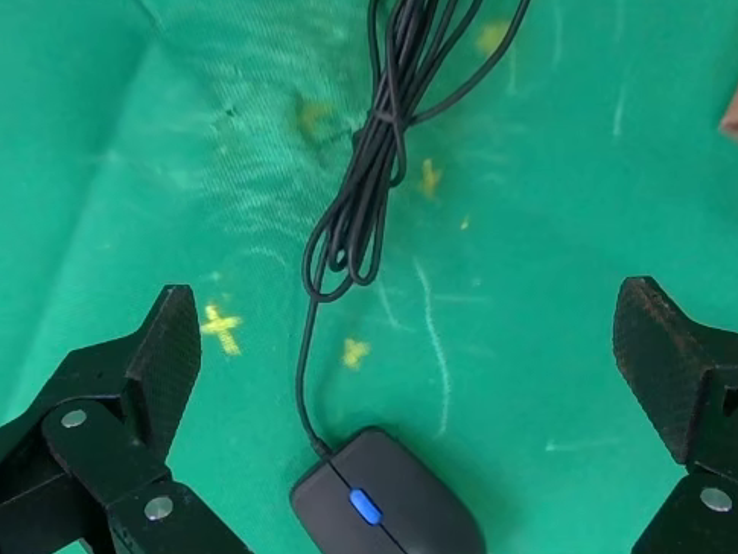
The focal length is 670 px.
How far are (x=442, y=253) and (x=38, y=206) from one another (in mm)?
148

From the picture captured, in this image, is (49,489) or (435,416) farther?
(435,416)

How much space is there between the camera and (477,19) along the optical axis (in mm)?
239

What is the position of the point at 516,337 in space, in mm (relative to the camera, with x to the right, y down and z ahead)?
(66, 27, 298)

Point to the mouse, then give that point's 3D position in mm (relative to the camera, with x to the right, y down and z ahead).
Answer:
(388, 507), at (8, 101, 292)

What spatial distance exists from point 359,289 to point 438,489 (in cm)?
10.5

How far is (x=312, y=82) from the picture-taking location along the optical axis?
0.746 feet

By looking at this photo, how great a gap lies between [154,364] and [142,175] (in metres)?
0.117

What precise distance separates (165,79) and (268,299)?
3.39 inches

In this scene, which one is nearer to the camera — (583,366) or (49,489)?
(49,489)

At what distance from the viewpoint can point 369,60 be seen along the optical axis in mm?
231

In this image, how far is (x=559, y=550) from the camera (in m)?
0.360

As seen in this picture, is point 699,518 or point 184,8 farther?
point 184,8

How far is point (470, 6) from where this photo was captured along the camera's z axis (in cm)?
22.6

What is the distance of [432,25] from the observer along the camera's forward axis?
23.0 cm

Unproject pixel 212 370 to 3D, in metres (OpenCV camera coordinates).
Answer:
(-0.060, 0.036, 0.252)

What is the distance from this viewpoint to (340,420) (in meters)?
0.281

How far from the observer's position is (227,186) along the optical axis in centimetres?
22.9
